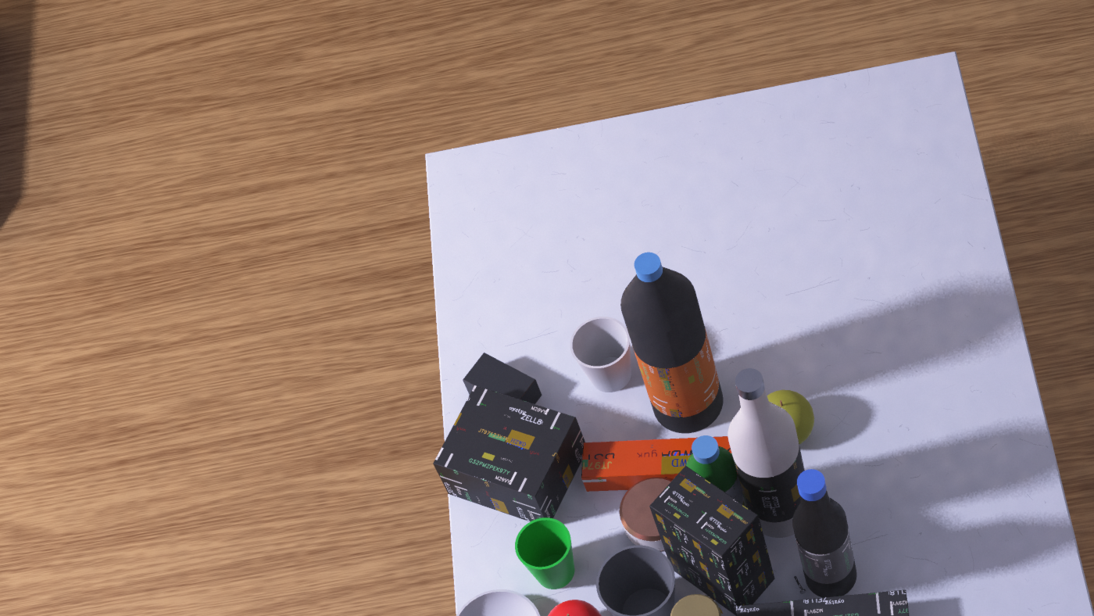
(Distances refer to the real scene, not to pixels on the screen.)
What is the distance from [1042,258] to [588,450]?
115.3 centimetres

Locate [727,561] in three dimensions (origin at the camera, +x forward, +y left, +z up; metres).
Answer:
(2.440, -0.200, -0.280)

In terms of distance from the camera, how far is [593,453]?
2669mm

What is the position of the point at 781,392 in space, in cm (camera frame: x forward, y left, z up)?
(263.7, -28.1, -10.0)

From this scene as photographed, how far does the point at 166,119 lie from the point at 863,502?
1.89 metres

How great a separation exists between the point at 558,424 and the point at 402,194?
127.4 centimetres

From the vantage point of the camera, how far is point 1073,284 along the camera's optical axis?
3.48 metres

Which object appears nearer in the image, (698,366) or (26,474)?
(698,366)

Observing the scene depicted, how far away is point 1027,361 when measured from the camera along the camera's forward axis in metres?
2.66

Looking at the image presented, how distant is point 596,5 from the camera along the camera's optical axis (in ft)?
13.10

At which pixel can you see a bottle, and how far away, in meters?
[766,456], 2.441 meters

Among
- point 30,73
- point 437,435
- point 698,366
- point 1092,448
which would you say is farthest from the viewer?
point 30,73

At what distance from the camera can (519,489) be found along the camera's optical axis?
8.569 feet

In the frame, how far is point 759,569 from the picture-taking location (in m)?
2.52

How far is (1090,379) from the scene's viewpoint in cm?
338.6

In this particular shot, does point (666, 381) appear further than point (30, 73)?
No

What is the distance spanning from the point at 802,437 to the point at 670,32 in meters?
1.45

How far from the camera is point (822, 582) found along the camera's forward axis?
2.51 metres
